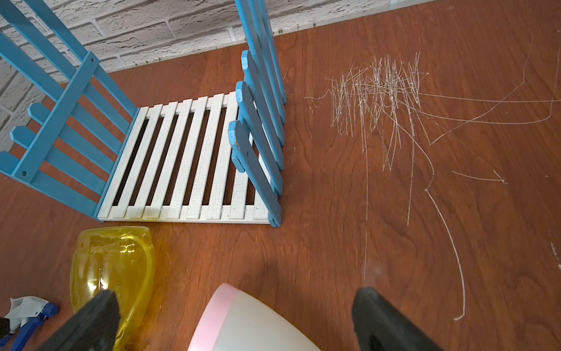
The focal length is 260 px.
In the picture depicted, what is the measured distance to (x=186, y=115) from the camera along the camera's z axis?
0.43 meters

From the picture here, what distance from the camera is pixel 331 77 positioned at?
42.6cm

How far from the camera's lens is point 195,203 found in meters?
0.35

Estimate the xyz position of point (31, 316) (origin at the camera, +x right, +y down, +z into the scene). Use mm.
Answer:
(-343, 182, 313)

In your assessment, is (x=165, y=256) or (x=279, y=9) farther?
(x=279, y=9)

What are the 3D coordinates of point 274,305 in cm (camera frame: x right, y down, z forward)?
(-1.0, 12.9, 28.9)

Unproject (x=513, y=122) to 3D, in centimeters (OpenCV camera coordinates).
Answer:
(25.7, -5.8, 33.5)

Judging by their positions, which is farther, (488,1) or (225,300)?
(488,1)

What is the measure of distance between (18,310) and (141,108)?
1.212 feet

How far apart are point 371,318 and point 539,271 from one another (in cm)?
26.0

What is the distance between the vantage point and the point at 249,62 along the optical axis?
0.23m

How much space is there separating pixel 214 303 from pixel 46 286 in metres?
0.34

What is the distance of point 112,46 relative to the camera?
555 millimetres

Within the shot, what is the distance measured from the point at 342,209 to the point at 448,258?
103 mm

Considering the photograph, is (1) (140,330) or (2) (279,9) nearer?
(1) (140,330)

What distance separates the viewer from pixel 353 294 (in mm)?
282

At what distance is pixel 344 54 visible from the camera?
444 mm

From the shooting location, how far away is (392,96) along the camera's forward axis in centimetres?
38.3

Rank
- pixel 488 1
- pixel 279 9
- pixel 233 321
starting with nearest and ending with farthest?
pixel 233 321 < pixel 488 1 < pixel 279 9

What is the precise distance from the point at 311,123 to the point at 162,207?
0.25m

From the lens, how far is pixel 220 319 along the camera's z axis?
0.21 metres

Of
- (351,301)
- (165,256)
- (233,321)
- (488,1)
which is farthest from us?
(488,1)

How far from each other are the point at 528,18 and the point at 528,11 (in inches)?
0.57
